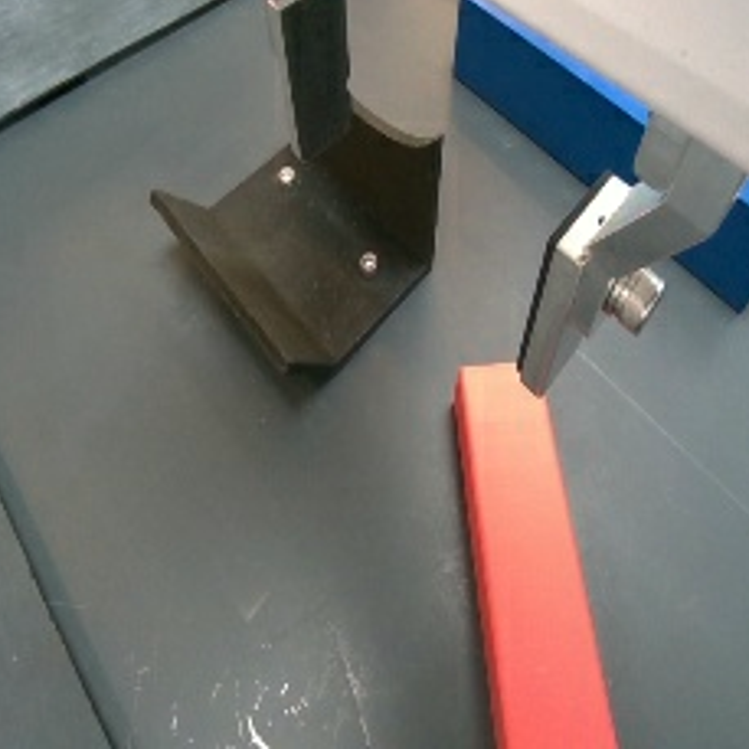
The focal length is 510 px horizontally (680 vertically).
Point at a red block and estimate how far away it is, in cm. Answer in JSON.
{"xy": [544, 659], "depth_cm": 19.2}
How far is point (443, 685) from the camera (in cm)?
21.0
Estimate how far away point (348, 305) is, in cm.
28.4
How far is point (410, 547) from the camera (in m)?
0.234
